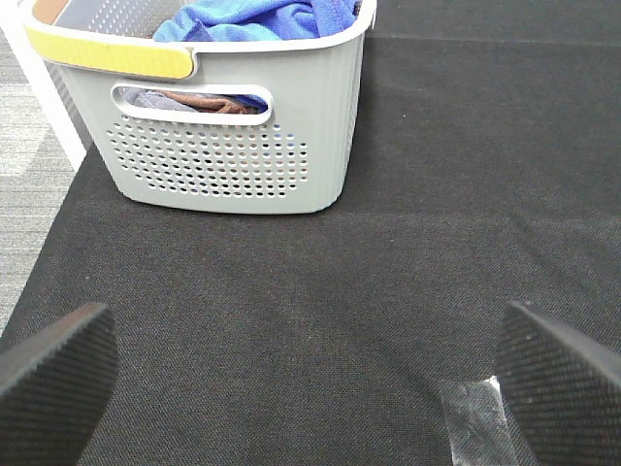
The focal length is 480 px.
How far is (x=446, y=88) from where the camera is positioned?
611 mm

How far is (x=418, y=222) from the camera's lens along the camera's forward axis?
0.47 m

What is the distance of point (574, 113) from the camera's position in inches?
22.55

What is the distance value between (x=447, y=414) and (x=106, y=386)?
0.30 metres

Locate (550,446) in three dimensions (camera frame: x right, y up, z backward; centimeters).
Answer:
(5.0, -4.9, -10.0)

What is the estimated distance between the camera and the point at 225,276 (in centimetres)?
42.9

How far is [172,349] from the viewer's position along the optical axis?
38.4cm

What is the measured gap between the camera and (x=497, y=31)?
2.300ft

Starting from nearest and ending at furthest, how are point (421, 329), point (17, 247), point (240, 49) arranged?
point (240, 49) < point (421, 329) < point (17, 247)

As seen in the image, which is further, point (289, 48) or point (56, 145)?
point (56, 145)

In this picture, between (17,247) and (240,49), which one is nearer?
(240,49)

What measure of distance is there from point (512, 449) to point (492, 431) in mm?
16

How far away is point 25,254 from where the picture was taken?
130.6cm

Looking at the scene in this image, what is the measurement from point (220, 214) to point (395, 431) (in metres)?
0.25

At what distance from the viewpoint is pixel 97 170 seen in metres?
0.52

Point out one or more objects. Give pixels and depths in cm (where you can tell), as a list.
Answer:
- brown cloth (209,101)
- towel (258,18): 58.3 cm

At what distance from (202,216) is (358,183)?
0.16 m

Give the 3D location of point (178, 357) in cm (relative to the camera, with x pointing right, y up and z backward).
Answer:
(-10.3, -11.5, -37.9)
